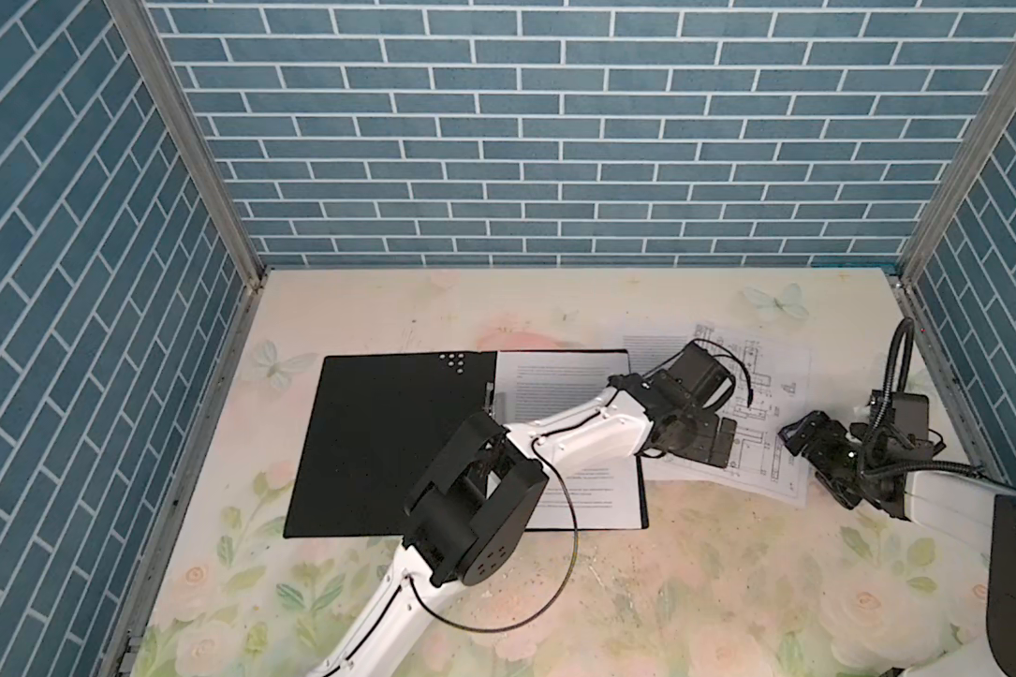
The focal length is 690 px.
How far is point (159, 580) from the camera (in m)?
0.889
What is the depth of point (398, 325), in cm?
116.8
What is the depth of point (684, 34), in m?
0.942
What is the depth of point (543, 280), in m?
1.235
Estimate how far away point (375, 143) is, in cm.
108.0
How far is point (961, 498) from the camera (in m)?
0.601
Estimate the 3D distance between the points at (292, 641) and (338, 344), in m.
0.463
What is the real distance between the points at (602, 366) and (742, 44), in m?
0.513
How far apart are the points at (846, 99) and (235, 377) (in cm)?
102.7
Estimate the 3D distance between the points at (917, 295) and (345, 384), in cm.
103.1
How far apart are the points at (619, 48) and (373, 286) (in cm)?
58.4
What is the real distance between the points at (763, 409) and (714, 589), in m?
0.293
